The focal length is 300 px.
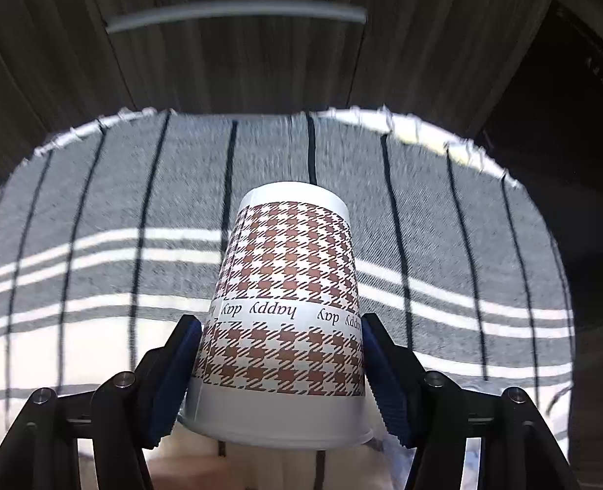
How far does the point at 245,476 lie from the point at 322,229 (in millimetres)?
144

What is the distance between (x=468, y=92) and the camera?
0.65 metres

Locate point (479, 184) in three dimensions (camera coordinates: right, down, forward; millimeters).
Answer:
(159, -53, 232)

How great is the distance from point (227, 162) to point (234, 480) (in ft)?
0.68

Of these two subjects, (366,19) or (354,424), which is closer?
(354,424)

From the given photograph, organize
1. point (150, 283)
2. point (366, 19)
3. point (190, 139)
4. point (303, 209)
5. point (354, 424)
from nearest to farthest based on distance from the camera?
1. point (354, 424)
2. point (303, 209)
3. point (150, 283)
4. point (190, 139)
5. point (366, 19)

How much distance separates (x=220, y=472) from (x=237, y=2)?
706 millimetres

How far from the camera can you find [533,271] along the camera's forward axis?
0.666 feet

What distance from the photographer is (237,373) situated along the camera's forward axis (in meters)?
0.08

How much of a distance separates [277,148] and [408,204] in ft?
0.36

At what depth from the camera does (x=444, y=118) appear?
75.2 centimetres

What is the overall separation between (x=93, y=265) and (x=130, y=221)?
0.04 metres

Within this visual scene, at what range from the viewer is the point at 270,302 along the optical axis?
3.55 inches

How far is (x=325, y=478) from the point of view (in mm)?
136

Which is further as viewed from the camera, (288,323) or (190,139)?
(190,139)

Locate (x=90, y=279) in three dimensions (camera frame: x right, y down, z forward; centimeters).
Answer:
(-14.5, 2.5, 17.1)

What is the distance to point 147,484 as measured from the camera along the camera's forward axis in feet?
0.13

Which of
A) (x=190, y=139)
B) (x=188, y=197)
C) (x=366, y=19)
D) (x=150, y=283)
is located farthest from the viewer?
(x=366, y=19)

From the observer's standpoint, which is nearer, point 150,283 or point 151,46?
point 150,283

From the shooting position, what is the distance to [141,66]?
57.4cm

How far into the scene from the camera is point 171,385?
0.08 m

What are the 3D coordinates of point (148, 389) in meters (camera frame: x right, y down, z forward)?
(-0.040, 0.039, 0.067)

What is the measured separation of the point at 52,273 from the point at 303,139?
0.736 feet
